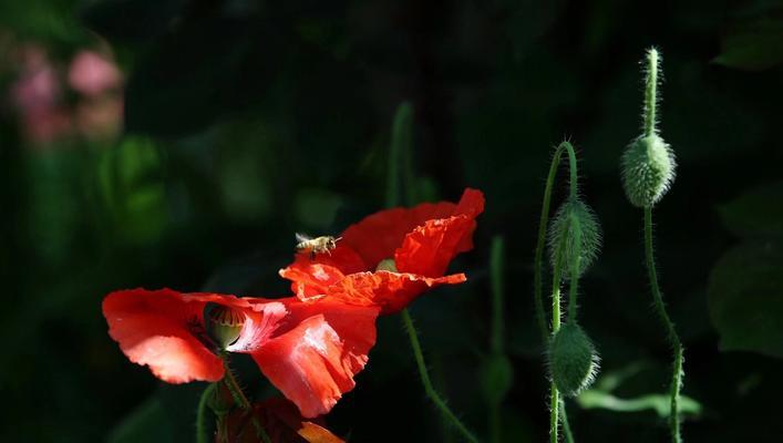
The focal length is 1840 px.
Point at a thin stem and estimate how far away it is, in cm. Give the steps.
Location: (544, 226)
Edges: (542, 339), (564, 142)
Size in pixels = sqrt((564 - 542)^2 + (339 - 142)^2) = 198 px
True size ≈ 5.6 cm
Distance from the camera = focal length * true size / size in pixels = 1840 * 5.6 / 198 = 52.0 cm
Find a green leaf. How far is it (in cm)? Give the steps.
Location: (636, 403)
Edges: (576, 399), (701, 408)
Size in pixels = sqrt((701 - 576)^2 + (408 - 399)^2) = 125 px
True size ≈ 4.3 cm
Distance from the camera = focal length * true size / size in pixels = 1840 * 4.3 / 125 = 63.3 cm
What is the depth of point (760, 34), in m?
0.61
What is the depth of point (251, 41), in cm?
73.8
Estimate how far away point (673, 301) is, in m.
0.70
